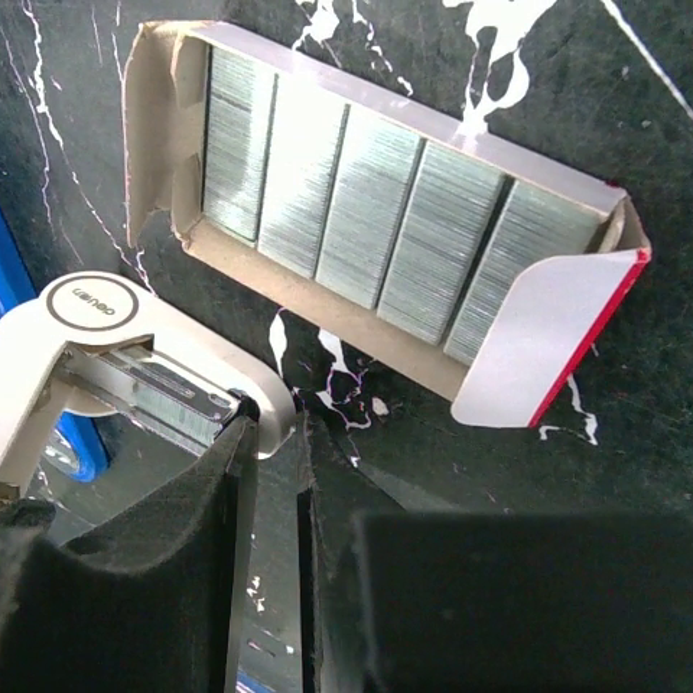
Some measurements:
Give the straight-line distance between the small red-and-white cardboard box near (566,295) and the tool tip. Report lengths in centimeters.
8.6 centimetres
